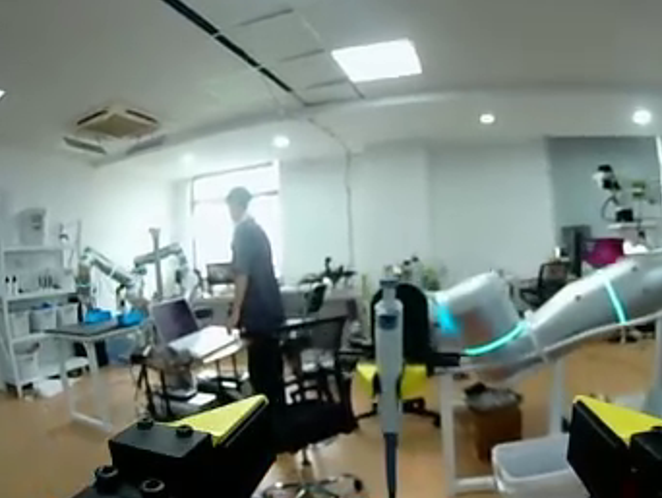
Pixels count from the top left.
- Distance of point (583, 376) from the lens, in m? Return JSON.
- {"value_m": 2.85}
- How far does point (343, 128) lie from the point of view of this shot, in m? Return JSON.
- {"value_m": 4.45}
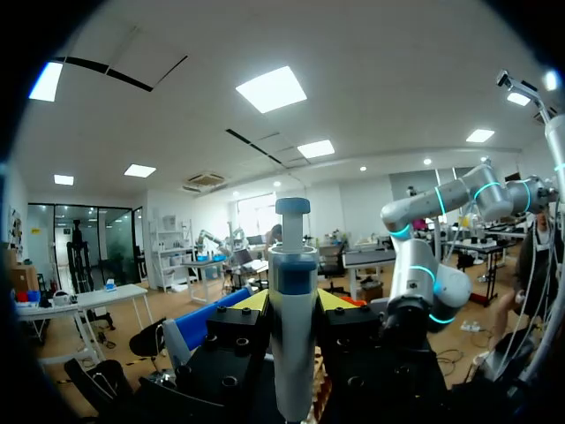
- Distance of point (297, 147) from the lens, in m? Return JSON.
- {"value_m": 3.20}
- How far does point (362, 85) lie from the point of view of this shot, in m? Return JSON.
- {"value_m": 1.60}
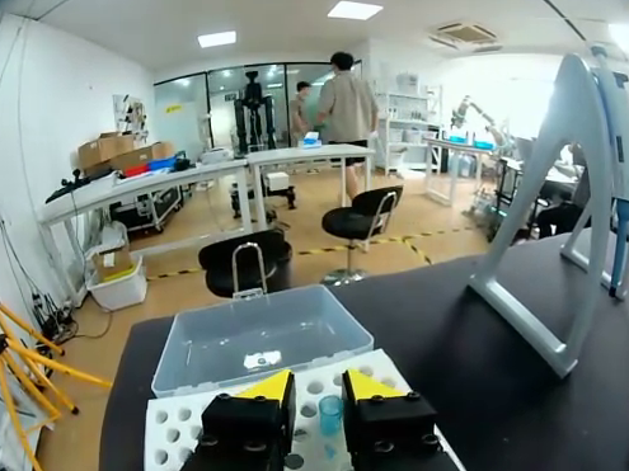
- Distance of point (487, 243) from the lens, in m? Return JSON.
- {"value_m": 2.06}
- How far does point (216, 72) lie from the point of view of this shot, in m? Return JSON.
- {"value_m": 4.52}
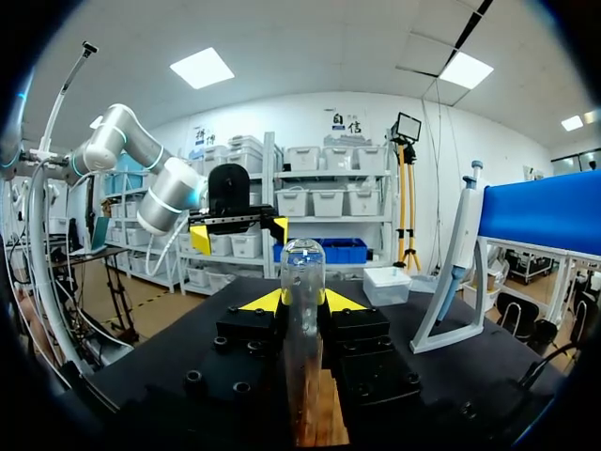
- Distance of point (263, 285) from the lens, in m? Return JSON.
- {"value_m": 0.62}
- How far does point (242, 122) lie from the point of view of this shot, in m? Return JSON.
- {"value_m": 2.41}
